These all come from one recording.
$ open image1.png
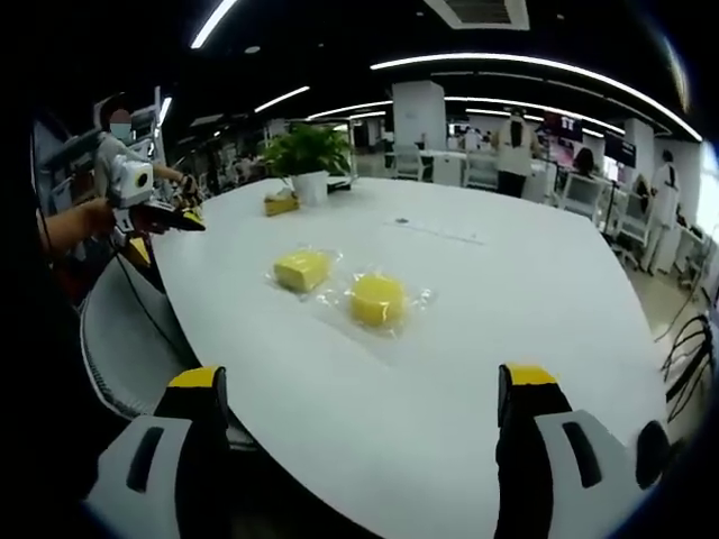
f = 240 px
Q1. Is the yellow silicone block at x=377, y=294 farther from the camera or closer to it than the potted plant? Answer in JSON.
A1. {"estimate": "closer"}

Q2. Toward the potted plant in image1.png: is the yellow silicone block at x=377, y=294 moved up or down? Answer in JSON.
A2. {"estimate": "up"}

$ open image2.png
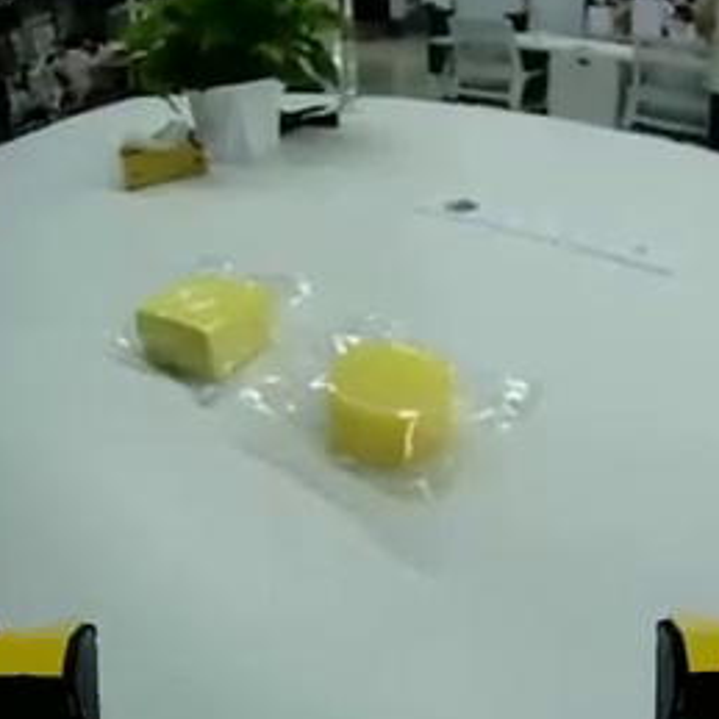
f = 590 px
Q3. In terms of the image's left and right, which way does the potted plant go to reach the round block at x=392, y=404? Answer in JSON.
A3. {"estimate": "right"}

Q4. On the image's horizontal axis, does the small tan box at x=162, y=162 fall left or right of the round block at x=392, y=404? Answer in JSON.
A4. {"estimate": "left"}

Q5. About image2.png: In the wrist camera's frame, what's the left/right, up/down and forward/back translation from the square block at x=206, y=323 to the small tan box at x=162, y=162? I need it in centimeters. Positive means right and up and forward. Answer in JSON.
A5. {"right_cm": -20.3, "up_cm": 28.0, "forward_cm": 41.1}

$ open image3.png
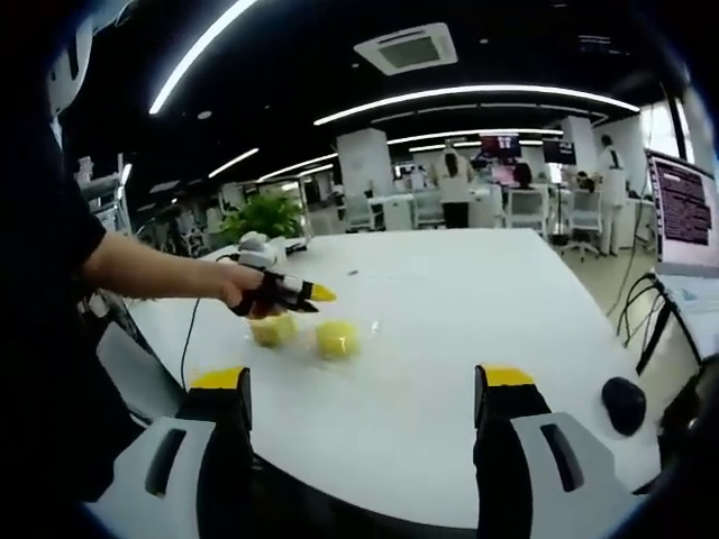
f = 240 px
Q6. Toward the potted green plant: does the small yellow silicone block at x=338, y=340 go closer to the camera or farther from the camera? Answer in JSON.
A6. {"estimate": "farther"}

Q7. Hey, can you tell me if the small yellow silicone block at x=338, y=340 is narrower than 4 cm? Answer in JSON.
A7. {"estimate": false}

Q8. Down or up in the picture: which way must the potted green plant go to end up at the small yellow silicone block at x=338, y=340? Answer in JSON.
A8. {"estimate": "down"}

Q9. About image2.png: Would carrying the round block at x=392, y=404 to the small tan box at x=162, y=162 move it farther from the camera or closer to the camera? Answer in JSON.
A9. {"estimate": "farther"}

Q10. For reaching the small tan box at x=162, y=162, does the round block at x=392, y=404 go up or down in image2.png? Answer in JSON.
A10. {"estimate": "up"}

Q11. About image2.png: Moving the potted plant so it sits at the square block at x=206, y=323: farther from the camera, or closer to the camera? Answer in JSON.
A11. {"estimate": "closer"}

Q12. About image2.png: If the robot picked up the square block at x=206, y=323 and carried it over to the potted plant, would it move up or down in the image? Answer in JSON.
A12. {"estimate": "up"}

